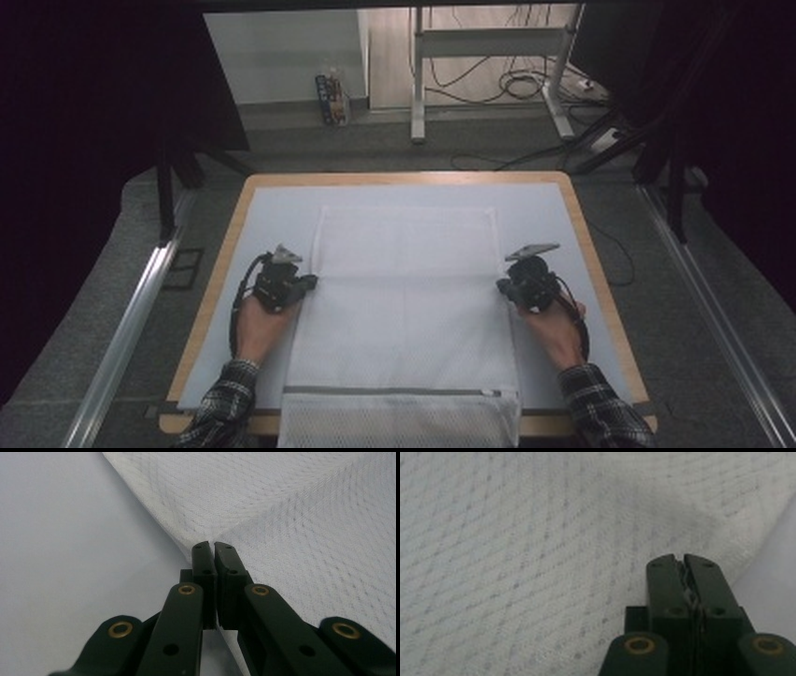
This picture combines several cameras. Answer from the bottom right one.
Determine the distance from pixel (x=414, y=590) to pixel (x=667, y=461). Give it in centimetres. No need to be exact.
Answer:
11 centimetres.
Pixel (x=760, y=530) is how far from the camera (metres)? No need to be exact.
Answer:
0.12 metres.
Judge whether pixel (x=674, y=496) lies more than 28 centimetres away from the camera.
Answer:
No.
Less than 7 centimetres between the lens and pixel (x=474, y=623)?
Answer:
No.
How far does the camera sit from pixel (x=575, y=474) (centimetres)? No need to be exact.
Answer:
15 centimetres.
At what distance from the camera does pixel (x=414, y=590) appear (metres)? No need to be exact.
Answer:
0.14 metres.
